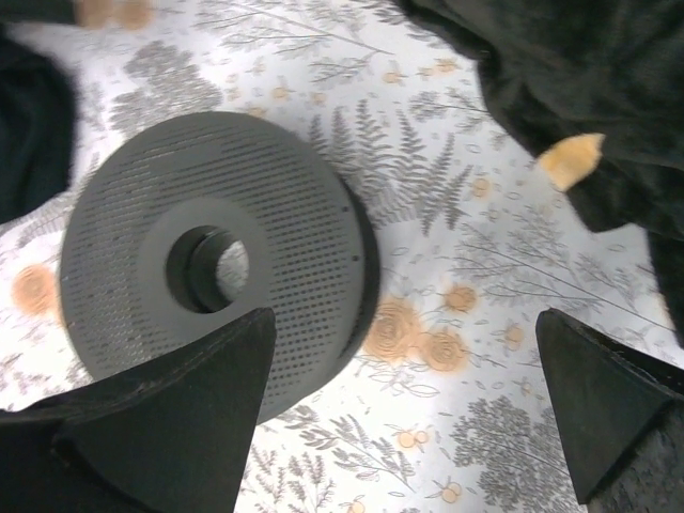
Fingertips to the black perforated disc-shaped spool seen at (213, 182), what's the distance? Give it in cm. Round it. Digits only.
19
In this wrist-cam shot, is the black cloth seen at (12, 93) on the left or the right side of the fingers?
left
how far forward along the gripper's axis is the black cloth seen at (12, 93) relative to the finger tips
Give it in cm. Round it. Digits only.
24
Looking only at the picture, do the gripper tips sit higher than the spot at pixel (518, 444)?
yes
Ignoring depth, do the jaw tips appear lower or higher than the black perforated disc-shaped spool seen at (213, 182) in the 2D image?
lower
